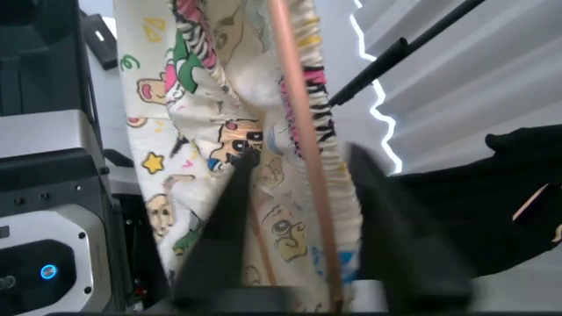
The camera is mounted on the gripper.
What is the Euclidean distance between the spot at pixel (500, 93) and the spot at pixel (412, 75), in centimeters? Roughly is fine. 36 cm
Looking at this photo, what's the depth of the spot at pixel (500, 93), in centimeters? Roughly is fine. 88 cm
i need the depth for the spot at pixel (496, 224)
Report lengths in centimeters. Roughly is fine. 39 cm
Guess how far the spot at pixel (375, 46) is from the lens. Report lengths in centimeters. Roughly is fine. 138 cm
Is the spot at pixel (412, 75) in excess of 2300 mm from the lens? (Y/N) N
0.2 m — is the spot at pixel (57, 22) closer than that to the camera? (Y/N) N
